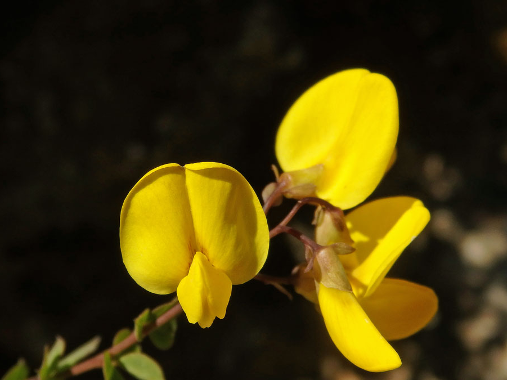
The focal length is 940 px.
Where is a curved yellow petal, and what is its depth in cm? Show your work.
Pixel: (342, 134)
Edge pixels: (317, 195), (368, 71)
Span in the image = √((368 − 317)² + (195 − 71)²) = 134 px
Real span ≈ 1.5 cm
Distance from the camera = focal length × real span / span in the image = 940 × 1.5 / 134 = 10.5 cm
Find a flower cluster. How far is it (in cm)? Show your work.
Pixel: (317, 171)
Edge pixels: (120, 236), (428, 212)
Span in the image = √((428 − 120)² + (236 − 212)²) = 309 px
Real span ≈ 3.4 cm
Distance from the camera = focal length × real span / span in the image = 940 × 3.4 / 309 = 10.3 cm
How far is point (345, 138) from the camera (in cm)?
10.9
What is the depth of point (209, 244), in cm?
10.0
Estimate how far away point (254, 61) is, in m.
0.176
